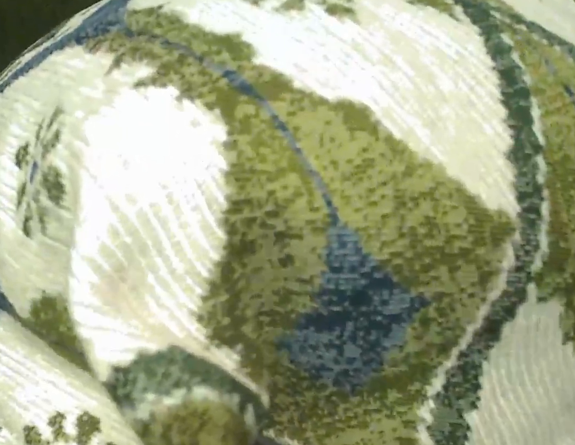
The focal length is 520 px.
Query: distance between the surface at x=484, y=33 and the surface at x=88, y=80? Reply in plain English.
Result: Measured in 3D, the distance from the surface at x=484, y=33 to the surface at x=88, y=80 is 10.3 cm.
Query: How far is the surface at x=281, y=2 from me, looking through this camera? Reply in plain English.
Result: The photo places the surface at x=281, y=2 at a depth of 13.5 cm.
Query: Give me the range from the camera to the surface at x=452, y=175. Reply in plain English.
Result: Measured from the camera, the surface at x=452, y=175 is 12.2 cm away.
